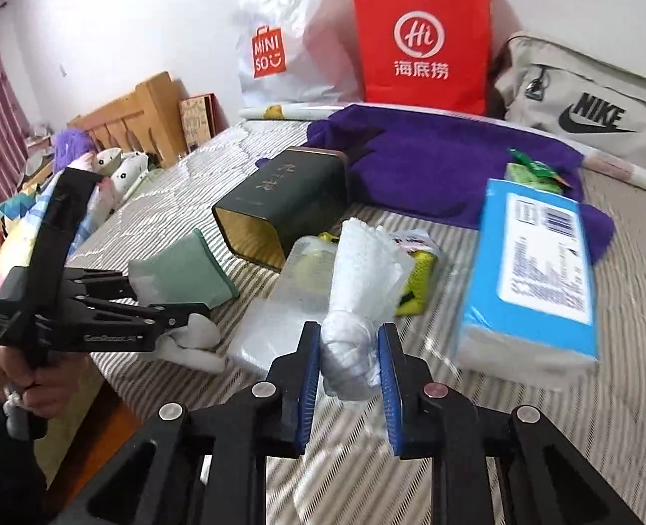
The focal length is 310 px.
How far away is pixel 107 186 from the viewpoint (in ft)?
3.162

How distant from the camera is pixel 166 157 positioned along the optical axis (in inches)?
39.02

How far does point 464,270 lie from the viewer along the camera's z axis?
0.794 ft

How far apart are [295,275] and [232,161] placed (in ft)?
1.085

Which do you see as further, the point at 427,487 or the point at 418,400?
the point at 427,487

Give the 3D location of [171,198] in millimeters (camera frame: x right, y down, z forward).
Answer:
(-233, -95, 422)

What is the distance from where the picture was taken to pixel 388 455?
6.18 inches

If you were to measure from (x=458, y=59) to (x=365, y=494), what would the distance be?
0.557m

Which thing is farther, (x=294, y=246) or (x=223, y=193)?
(x=223, y=193)

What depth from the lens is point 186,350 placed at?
203 mm

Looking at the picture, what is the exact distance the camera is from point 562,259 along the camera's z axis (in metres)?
0.158

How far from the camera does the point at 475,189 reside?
0.309 meters

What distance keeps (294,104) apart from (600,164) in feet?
1.784

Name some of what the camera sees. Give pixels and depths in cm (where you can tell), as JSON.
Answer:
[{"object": "Nike bag", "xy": [587, 109], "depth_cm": 28.6}, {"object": "yellow mesh pouch", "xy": [418, 273]}, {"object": "white Miniso bag", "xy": [289, 34], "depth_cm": 42.9}, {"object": "blue tissue pack", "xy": [537, 263], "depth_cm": 16.0}, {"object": "red bag", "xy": [422, 45], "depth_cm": 39.2}, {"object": "purple towel", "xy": [443, 154], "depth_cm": 37.5}]

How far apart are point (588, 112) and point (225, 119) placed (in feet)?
3.107

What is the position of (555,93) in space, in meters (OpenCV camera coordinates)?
(0.345, -0.256, 0.312)

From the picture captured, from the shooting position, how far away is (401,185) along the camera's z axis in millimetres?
286

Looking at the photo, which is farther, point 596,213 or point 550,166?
point 550,166
